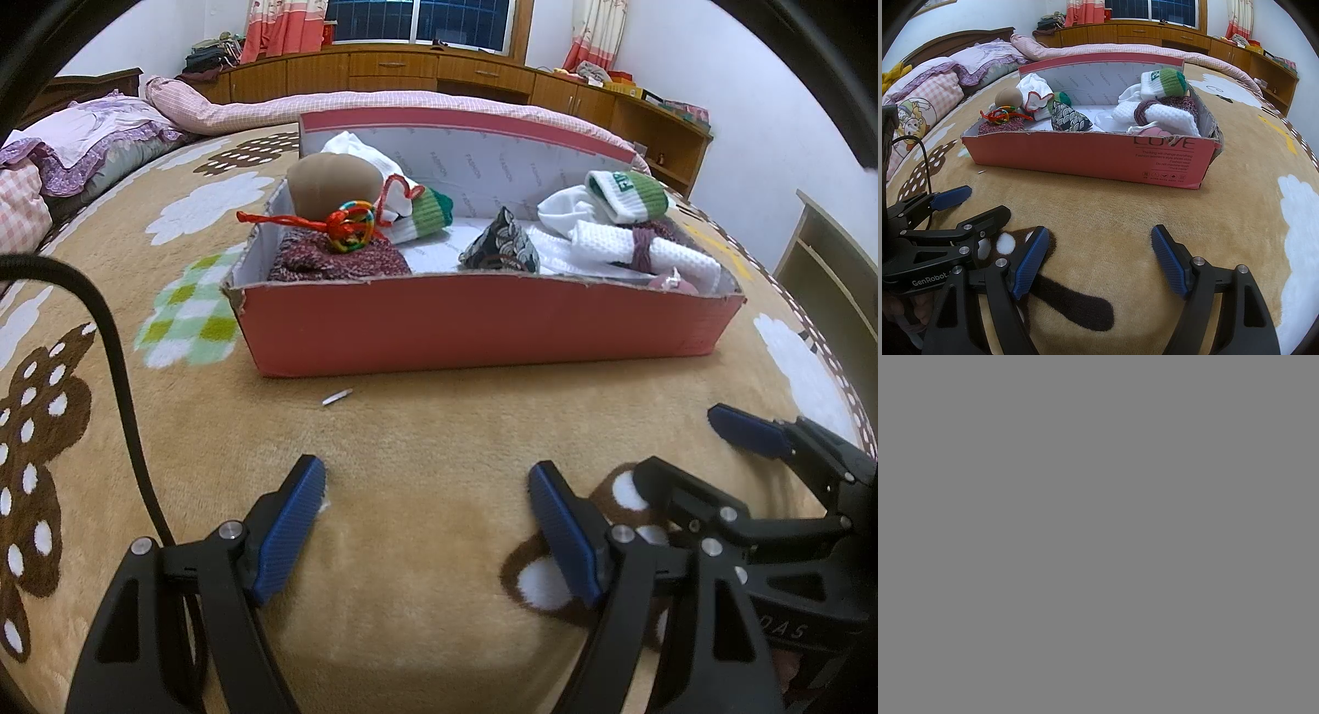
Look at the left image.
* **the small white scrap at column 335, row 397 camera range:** 13.1 cm
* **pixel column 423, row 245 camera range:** 21.2 cm
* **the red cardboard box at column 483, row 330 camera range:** 12.7 cm
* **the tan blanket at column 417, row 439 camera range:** 12.1 cm
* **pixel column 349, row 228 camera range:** 13.4 cm
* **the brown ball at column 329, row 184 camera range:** 13.8 cm
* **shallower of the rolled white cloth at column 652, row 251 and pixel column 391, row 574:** Pixel column 391, row 574
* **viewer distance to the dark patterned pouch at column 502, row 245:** 16.2 cm
